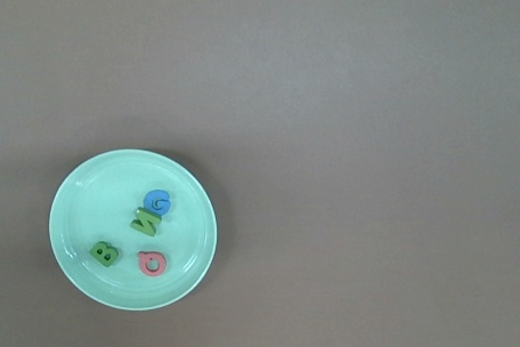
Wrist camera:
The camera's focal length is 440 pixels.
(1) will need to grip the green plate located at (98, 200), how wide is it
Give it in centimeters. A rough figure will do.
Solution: 20 centimeters.
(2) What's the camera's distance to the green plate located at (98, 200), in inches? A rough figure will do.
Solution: 21 inches.
